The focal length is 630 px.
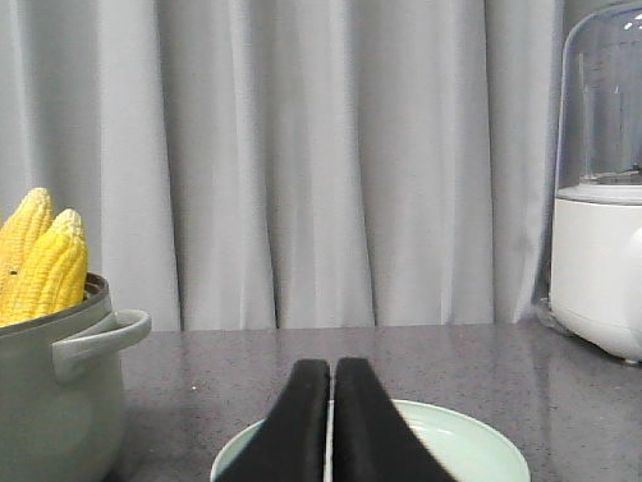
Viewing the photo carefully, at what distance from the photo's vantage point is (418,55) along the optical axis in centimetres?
79.3

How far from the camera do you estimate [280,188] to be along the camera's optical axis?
2.681ft

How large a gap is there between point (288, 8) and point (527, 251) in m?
0.424

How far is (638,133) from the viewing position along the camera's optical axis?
69.7cm

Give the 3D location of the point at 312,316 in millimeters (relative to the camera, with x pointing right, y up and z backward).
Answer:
(-11, -99, -835)

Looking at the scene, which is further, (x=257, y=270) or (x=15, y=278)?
(x=257, y=270)

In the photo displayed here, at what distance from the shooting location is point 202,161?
818mm

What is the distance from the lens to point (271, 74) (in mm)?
794

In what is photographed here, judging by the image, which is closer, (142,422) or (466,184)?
(142,422)

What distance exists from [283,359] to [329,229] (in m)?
0.188

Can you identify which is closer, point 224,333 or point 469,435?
point 469,435

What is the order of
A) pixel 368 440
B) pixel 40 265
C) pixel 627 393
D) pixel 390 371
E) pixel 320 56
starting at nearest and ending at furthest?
1. pixel 368 440
2. pixel 40 265
3. pixel 627 393
4. pixel 390 371
5. pixel 320 56

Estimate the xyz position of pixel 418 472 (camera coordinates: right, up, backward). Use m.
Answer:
(0.012, -0.029, -0.080)

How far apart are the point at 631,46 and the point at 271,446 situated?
2.304 feet

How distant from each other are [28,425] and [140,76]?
523 mm

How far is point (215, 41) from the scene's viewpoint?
0.791 m

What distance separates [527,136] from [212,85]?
15.63 inches

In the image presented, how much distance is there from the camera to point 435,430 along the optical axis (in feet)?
1.527

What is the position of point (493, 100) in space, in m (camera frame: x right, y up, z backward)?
(0.217, 0.177, -0.805)

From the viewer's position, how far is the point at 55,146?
2.642ft

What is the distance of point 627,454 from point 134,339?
0.356m

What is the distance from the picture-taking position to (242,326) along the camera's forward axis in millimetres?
828

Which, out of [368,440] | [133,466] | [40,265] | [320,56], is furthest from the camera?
[320,56]
